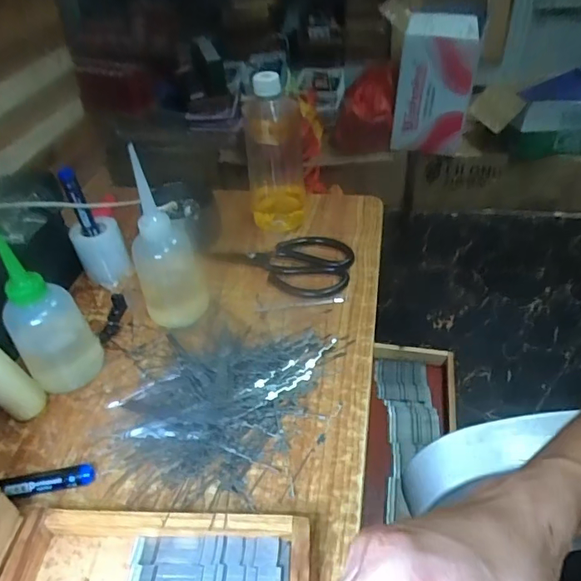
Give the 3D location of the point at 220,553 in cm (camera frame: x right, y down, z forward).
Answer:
(-4.8, 17.8, 33.2)

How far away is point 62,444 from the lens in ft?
1.363

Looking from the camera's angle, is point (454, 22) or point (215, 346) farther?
point (454, 22)

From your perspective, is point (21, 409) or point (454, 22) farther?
point (454, 22)

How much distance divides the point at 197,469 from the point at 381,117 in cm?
165.5

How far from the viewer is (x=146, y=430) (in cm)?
41.3

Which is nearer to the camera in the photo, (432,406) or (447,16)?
(432,406)

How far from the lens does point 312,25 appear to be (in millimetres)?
2434

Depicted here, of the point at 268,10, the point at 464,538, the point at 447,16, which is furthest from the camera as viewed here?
the point at 268,10

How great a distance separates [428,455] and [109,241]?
42.1 centimetres

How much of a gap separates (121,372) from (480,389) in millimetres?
1091

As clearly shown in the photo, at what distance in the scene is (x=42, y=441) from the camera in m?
0.421

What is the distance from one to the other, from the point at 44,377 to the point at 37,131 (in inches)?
14.07

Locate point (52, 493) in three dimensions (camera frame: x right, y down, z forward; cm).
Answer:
(-18.6, 15.8, 38.2)

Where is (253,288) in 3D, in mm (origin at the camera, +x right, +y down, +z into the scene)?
(-42, -2, 556)

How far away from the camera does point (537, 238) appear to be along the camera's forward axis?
6.053 feet

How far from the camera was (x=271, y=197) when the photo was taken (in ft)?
2.122

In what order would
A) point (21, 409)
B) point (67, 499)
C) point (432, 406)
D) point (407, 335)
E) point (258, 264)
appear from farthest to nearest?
point (407, 335)
point (432, 406)
point (258, 264)
point (21, 409)
point (67, 499)

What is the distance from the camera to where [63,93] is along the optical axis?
0.660m

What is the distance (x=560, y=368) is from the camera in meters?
1.342

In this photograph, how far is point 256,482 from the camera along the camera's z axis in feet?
1.244

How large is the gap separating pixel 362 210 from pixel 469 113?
149.9 cm

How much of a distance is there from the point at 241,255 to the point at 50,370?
9.62 inches
